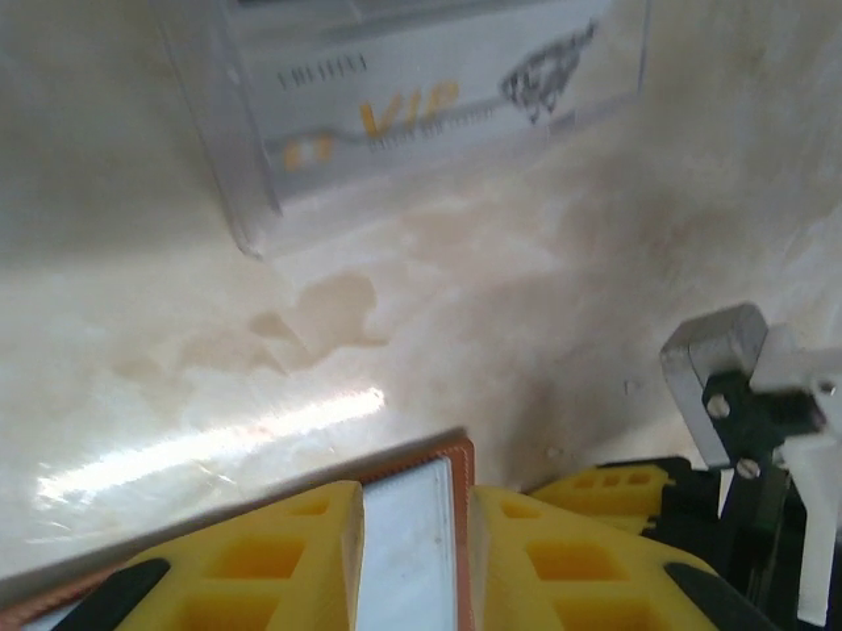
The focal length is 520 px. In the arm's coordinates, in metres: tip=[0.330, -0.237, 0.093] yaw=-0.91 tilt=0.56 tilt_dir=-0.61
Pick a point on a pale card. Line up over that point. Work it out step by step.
Pale card: pixel (421, 92)
Where the gripper would land: (284, 367)
Gap right in the picture ≈ 0.026 m
Gap up in the picture ≈ 0.075 m
Picture right, in the arm's axes = (cos(yaw), sin(yaw)) = (cos(-0.91), sin(-0.91)) = (0.614, -0.790)
Picture up, in the arm's axes = (-sin(yaw), cos(yaw)) = (0.790, 0.614)
Move = gap right * picture right + gap up * picture up = 0.026 * (0.614, -0.790) + 0.075 * (0.790, 0.614) = (0.075, 0.026) m
New position = tip + move = (0.330, -0.237) + (0.075, 0.026) = (0.405, -0.211) m
Length of the move = sqrt(0.075^2 + 0.026^2) = 0.079 m
Lined up to begin with (within 0.02 m)? 0.079 >= 0.02, so no
